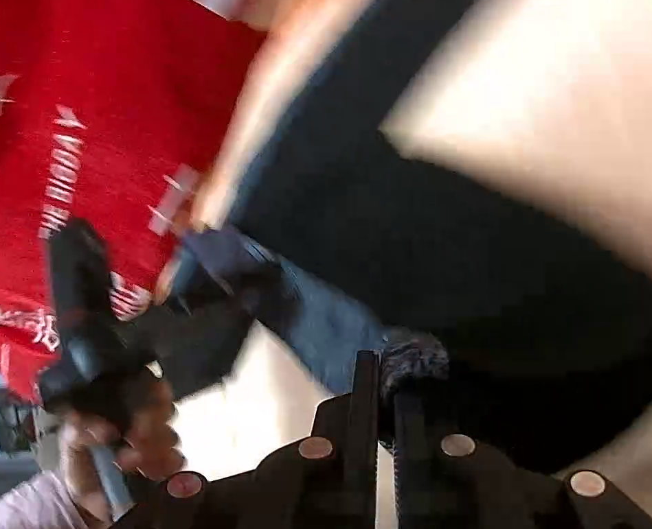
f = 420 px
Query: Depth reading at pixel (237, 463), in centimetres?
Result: Somewhere near 47.4 cm.
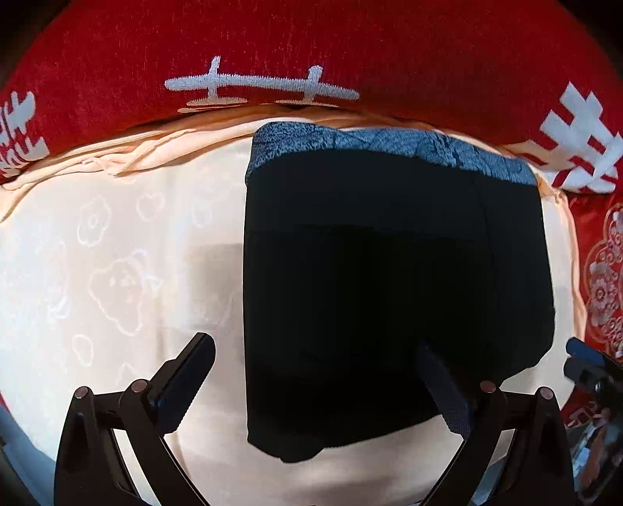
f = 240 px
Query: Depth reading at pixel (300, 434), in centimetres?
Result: Somewhere near 11.0 cm.
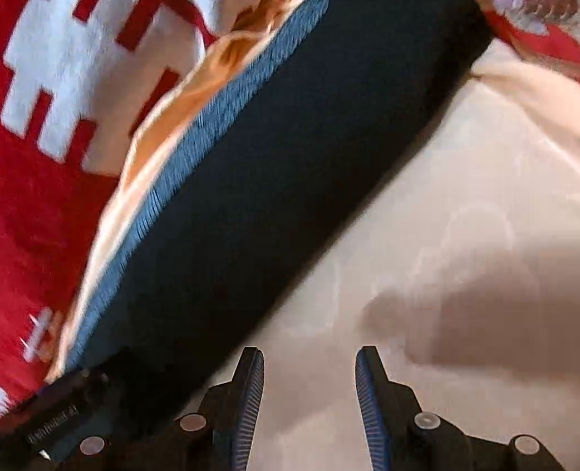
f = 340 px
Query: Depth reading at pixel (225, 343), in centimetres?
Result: Somewhere near 19.5 cm.
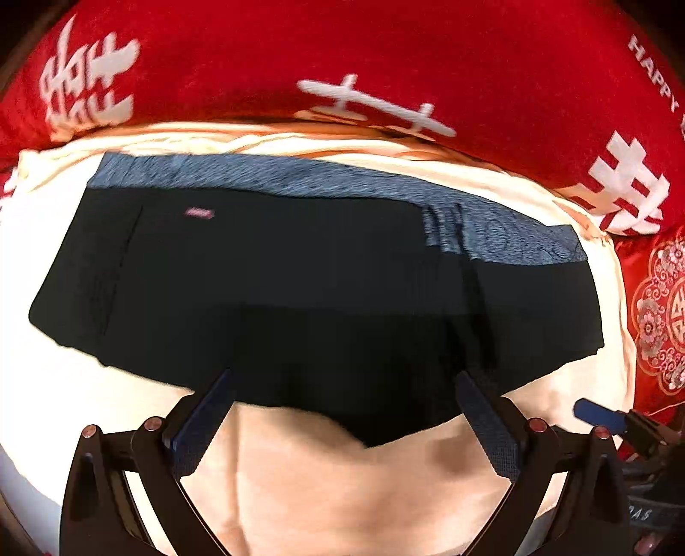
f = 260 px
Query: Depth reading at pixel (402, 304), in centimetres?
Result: Somewhere near 18.8 cm.
